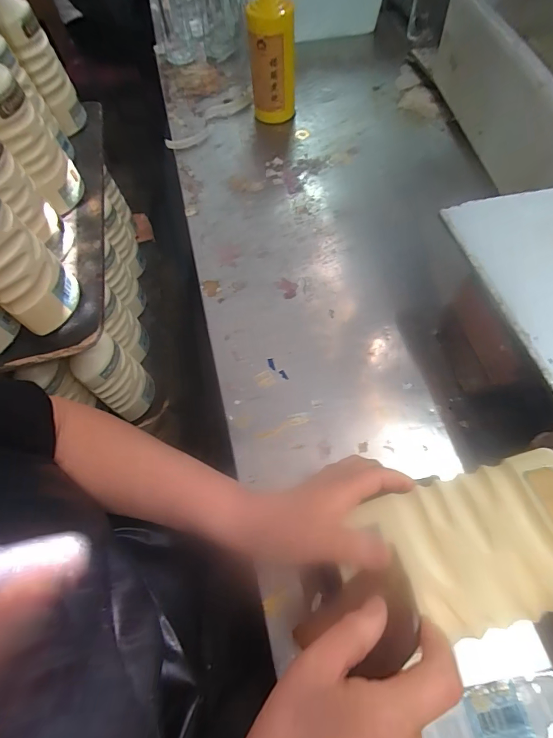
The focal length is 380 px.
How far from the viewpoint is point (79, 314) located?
51.0cm

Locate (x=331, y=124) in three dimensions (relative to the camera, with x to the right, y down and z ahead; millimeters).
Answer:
(106, -469, 725)

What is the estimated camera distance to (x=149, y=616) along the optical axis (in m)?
0.27

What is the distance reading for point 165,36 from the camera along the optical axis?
0.75m

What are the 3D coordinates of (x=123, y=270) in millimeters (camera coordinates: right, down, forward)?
(-304, -197, 760)

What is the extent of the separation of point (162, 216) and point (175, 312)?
37.88 inches

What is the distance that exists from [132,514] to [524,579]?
304mm

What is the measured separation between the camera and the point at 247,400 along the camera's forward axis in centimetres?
45.7

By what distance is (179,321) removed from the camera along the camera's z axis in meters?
0.91

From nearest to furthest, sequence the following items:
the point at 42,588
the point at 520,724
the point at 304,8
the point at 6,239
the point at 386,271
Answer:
1. the point at 42,588
2. the point at 520,724
3. the point at 6,239
4. the point at 386,271
5. the point at 304,8

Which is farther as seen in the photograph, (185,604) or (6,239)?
(6,239)

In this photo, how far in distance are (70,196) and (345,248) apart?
0.43 m

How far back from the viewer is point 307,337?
0.50m

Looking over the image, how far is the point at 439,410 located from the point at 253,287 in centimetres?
29.8

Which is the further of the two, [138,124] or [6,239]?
[138,124]

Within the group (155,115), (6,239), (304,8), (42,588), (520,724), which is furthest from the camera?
(155,115)

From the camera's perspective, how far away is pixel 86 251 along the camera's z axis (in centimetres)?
56.1

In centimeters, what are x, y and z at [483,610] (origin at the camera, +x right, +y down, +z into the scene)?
(13.3, 15.5, 23.6)

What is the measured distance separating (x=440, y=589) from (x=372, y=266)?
1.426 ft

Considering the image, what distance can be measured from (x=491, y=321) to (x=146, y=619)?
0.40 meters

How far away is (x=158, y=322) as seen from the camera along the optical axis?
849 mm

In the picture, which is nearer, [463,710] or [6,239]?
[463,710]

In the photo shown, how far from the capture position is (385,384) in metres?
0.47
